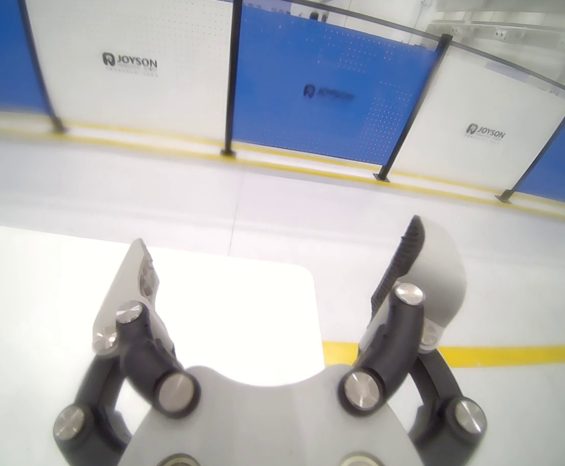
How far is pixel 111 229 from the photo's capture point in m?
1.30

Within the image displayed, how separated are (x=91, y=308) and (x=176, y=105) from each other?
197.9 centimetres

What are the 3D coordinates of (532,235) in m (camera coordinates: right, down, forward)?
(2.178, 0.025, 2.045)

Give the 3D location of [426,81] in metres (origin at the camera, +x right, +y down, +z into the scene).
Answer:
(1.113, -1.173, 1.821)

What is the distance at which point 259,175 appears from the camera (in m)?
1.91

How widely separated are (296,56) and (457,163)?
1.80 m

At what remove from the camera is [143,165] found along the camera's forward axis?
1.74m

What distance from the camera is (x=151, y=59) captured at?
165.5 centimetres

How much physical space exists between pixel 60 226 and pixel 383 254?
1862 mm

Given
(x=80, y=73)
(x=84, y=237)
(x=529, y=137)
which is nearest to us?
(x=84, y=237)

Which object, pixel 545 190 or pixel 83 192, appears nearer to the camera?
pixel 83 192

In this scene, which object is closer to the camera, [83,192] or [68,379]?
[68,379]

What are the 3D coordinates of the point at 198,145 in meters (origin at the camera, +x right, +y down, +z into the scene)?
(-0.726, -0.758, 2.068)

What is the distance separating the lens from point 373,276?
139.4 centimetres

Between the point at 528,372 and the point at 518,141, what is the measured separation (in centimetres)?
206.3

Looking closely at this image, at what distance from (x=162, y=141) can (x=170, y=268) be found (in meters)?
1.94

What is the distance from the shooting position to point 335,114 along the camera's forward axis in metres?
1.96

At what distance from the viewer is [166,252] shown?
468 millimetres

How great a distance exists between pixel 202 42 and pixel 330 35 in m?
0.90

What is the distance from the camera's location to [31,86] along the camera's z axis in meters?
1.70

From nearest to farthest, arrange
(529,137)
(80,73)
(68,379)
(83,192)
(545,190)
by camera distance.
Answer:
(68,379)
(83,192)
(80,73)
(529,137)
(545,190)

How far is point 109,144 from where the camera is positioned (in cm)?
183.9

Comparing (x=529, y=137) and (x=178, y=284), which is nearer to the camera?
(x=178, y=284)
